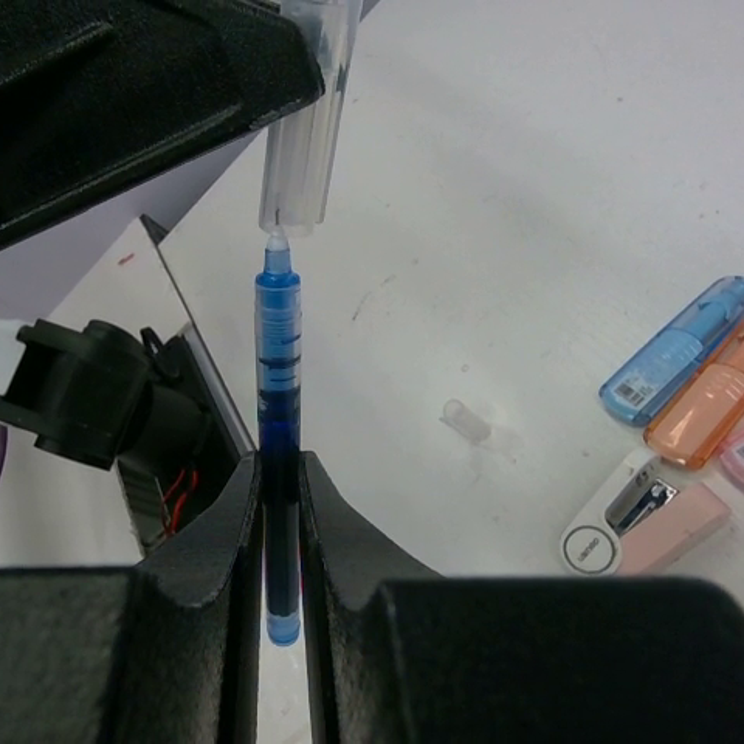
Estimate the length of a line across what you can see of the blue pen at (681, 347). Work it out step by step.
Actual span: about 2.3 cm
Opposite edges: (663, 329), (699, 365)
Apparent span = sqrt((699 - 663)^2 + (365 - 329)^2) = 51 px
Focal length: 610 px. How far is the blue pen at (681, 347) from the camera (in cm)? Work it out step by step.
Depth = focal length * actual span / apparent span = 610 * 2.3 / 51 = 27.5 cm
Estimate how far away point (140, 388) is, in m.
0.400
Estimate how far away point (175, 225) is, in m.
0.672
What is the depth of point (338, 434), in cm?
40.3
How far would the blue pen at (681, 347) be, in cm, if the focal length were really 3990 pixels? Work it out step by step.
Depth = focal length * actual span / apparent span = 3990 * 2.3 / 51 = 179.9 cm
